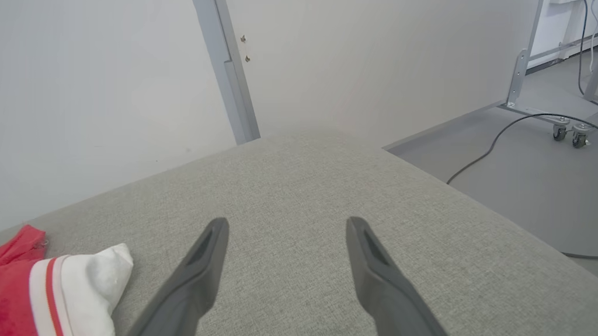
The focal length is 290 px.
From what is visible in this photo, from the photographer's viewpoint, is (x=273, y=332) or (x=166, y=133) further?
(x=166, y=133)

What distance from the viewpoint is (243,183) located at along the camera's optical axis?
32.6 cm

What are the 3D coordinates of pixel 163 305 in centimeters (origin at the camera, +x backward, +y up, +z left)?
(-6.2, -3.1, 3.1)

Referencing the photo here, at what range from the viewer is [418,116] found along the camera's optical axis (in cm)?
85.6

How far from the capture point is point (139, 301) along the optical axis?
21.1 centimetres

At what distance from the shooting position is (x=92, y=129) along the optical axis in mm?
463

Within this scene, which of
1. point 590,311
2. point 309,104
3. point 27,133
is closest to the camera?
point 590,311

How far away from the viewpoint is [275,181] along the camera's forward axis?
0.321m

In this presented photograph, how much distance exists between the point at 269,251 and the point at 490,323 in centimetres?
15.5

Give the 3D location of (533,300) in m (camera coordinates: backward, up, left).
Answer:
(-0.180, -0.082, -0.146)

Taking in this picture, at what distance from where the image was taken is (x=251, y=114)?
1.969 feet

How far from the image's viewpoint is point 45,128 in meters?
0.429

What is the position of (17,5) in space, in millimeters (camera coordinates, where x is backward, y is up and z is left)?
(-362, 230, 394)

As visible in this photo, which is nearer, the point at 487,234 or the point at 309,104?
the point at 487,234

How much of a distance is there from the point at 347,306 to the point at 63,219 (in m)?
0.357

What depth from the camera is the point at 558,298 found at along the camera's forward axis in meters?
0.178

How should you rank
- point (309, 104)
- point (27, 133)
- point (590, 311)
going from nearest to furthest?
1. point (590, 311)
2. point (27, 133)
3. point (309, 104)

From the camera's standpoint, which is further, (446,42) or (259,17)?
(446,42)

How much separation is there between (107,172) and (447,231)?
1.764 ft

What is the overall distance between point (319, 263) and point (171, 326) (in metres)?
0.169

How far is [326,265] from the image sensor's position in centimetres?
21.6

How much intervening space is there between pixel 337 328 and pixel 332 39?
59.0 cm

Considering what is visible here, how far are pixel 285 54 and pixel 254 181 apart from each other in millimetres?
365
